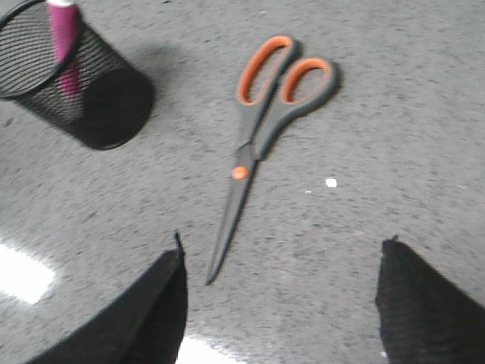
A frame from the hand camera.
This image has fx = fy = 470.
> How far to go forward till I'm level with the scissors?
0.241 metres
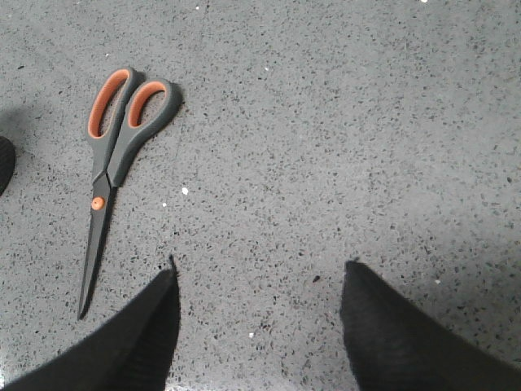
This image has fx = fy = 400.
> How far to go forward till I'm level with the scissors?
0.205 metres
